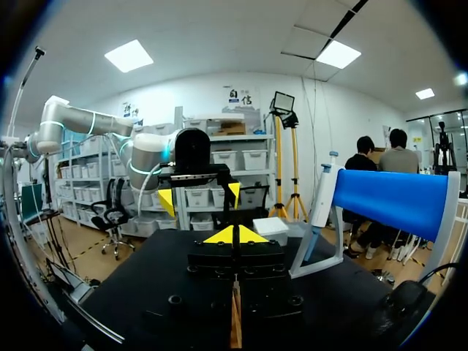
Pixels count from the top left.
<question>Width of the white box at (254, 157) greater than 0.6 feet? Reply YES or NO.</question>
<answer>YES.</answer>
